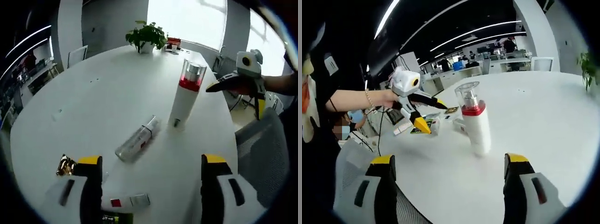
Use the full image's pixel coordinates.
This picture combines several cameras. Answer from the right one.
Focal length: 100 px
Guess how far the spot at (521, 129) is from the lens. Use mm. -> 222 mm
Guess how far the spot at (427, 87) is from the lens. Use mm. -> 3769 mm
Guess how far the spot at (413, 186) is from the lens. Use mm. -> 184 mm
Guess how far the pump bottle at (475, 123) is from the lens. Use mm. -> 165 mm
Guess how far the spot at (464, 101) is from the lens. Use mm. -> 164 mm
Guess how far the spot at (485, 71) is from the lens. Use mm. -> 1890 mm
